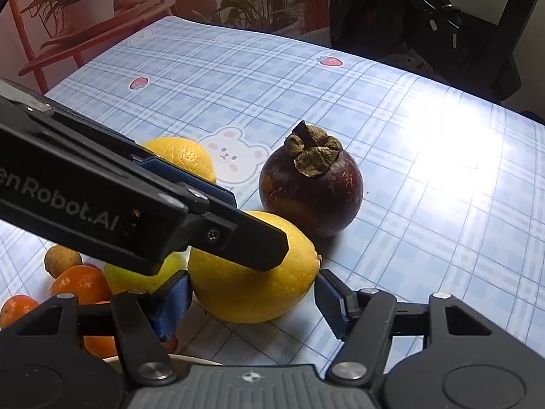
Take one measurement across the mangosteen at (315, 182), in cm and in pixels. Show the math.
True span ≈ 5.8 cm
Endpoints: (271, 154), (358, 211)
Span in the image = sqrt((358 - 271)^2 + (211 - 154)^2) = 104 px
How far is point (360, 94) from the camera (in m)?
0.29
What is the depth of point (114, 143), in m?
0.15
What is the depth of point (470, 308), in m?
0.07
